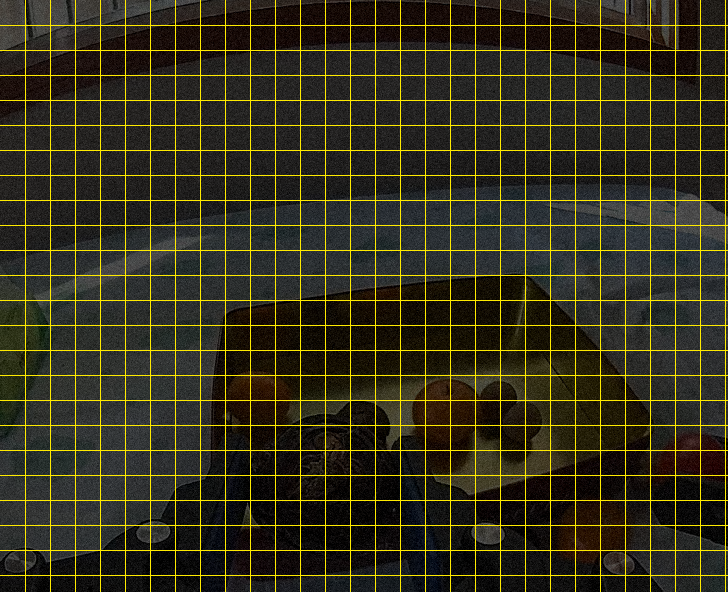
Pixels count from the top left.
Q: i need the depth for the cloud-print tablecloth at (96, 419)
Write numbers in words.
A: twenty-eight centimetres
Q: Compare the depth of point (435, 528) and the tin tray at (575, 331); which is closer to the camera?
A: point (435, 528)
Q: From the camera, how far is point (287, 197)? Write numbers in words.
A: seventy-two centimetres
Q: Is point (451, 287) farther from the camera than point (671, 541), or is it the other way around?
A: point (451, 287)
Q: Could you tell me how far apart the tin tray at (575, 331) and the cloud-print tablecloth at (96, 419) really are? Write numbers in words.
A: thirty-four centimetres
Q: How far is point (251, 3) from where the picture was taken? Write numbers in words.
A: sixty centimetres
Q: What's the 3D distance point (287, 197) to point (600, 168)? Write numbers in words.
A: sixty centimetres
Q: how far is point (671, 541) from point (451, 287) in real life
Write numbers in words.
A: twenty-four centimetres
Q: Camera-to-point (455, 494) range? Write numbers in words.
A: nine centimetres
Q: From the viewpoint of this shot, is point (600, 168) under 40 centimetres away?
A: no
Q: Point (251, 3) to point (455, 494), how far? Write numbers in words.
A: seventy-five centimetres
